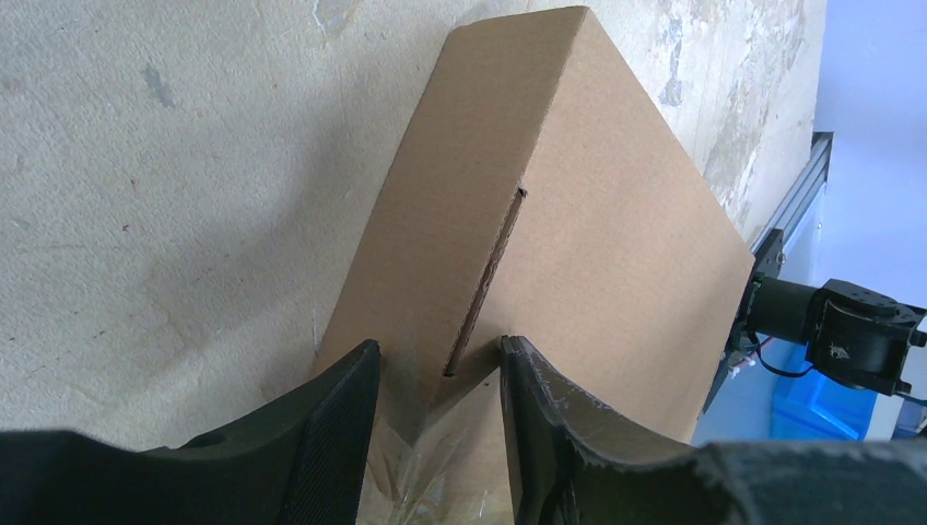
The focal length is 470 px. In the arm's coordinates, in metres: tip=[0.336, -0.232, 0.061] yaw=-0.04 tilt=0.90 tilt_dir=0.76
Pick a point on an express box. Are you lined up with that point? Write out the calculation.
Express box: pixel (591, 252)
Going straight down, the gripper lands at: (445, 343)
Error right in the image ≈ 0.060 m
Error up in the image ≈ 0.023 m
Image right, in the arm's axes = (cos(yaw), sin(yaw)) = (cos(-0.04), sin(-0.04)) = (0.999, -0.040)
Image up, in the arm's axes = (-sin(yaw), cos(yaw)) = (0.040, 0.999)
Move = error right × image right + error up × image up = 0.060 × (0.999, -0.040) + 0.023 × (0.040, 0.999) = (0.061, 0.021) m
Target = tip + move = (0.336, -0.232) + (0.061, 0.021) = (0.397, -0.211) m
Length of the move = √(0.061² + 0.021²) = 0.065 m
Lined up (within 0.02 m)? 0.065 ≥ 0.02, so no
